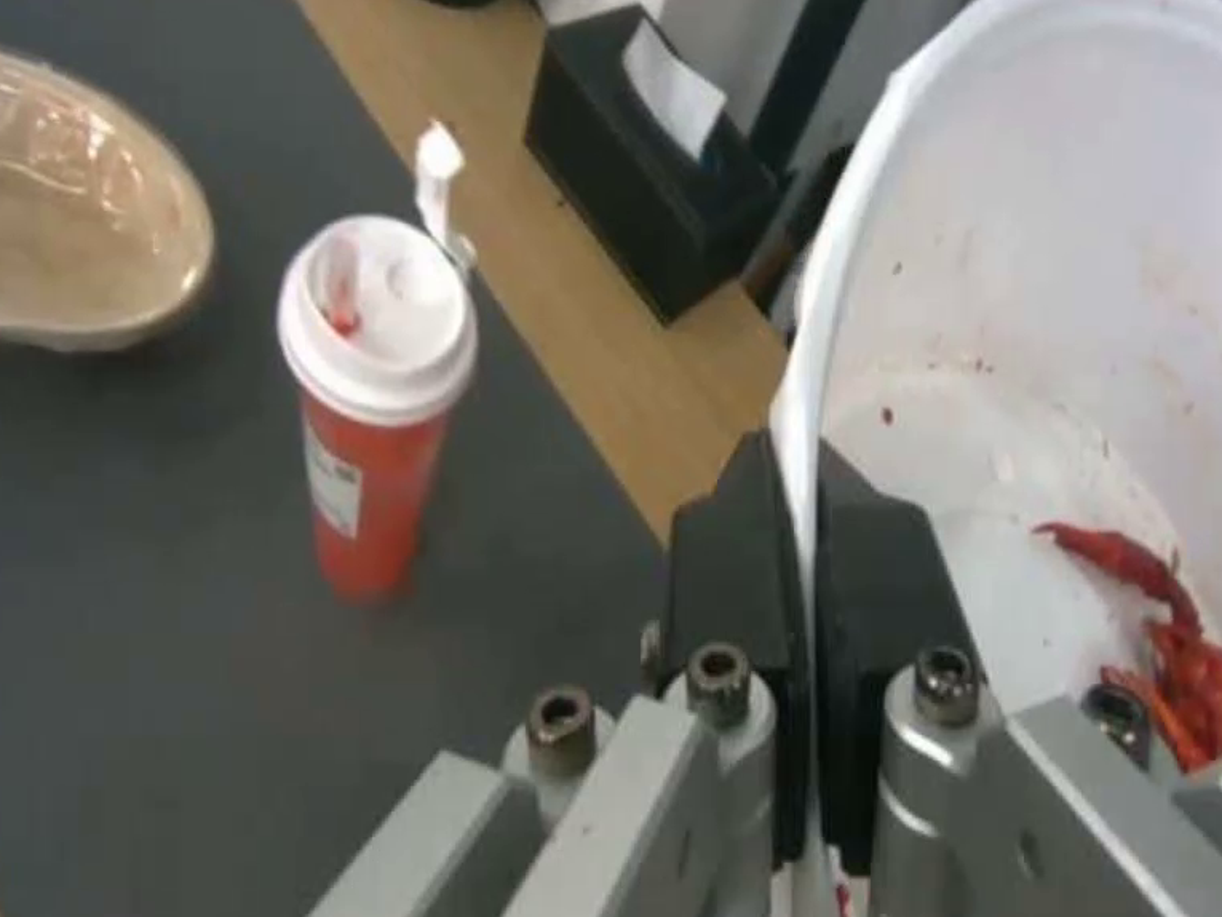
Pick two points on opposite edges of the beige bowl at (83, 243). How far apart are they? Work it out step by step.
Real size ≈ 15.4 cm
Edges: (83, 82), (83, 352)
Apparent size = 352 − 82 = 270 px
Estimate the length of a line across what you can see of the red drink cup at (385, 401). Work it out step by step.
Real size ≈ 8.1 cm
Edges: (300, 417), (467, 387)
Apparent size = √((467 − 300)² + (417 − 387)²) = 170 px
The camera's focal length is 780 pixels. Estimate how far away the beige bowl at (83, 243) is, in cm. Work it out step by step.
Distance from the camera = focal length × real size ÷ apparent size = 780 × 15.4 ÷ 270 = 44.5 cm
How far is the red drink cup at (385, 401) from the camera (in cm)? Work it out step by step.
Distance from the camera = focal length × real size ÷ apparent size = 780 × 8.1 ÷ 170 = 37.2 cm
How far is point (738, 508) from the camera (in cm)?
11.4
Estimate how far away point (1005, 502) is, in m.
0.21
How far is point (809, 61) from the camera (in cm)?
80.3
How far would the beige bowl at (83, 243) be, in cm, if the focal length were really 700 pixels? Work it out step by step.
Distance from the camera = focal length × real size ÷ apparent size = 700 × 15.4 ÷ 270 = 39.9 cm
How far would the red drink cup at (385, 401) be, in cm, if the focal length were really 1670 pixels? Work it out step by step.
Distance from the camera = focal length × real size ÷ apparent size = 1670 × 8.1 ÷ 170 = 79.6 cm
